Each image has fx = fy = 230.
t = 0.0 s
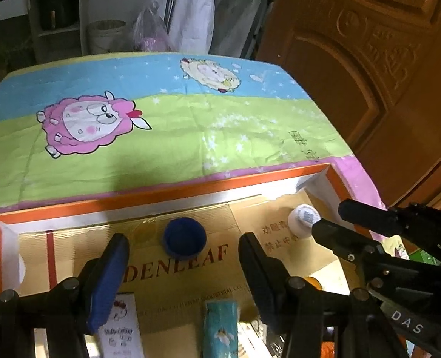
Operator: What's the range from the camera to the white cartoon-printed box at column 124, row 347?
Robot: around 9.8 centimeters
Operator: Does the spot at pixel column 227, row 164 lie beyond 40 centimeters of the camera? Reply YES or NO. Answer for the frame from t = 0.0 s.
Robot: NO
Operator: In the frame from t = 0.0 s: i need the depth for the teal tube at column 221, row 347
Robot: around 11.4 centimeters
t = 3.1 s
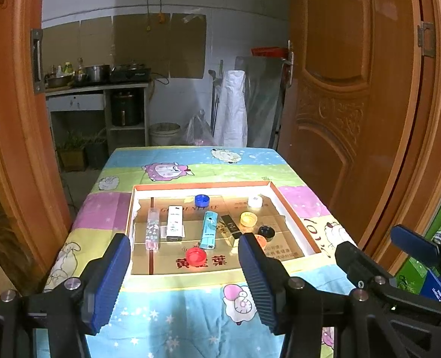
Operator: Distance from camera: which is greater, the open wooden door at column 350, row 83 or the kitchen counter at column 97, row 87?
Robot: the kitchen counter
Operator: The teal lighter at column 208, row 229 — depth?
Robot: around 37.9 centimeters
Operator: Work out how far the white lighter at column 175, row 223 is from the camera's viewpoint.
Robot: around 38.3 centimeters
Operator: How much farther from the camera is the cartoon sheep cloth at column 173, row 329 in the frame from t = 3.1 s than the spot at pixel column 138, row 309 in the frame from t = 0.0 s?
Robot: 10.8 centimeters
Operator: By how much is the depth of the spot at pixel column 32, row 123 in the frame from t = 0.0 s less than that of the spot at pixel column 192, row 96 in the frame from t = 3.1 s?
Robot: 199.0 centimeters
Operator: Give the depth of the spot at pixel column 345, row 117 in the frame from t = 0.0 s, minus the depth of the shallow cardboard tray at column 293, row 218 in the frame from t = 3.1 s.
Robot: 17.0 centimeters
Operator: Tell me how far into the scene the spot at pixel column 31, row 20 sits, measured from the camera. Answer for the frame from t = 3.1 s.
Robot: around 17.8 centimeters
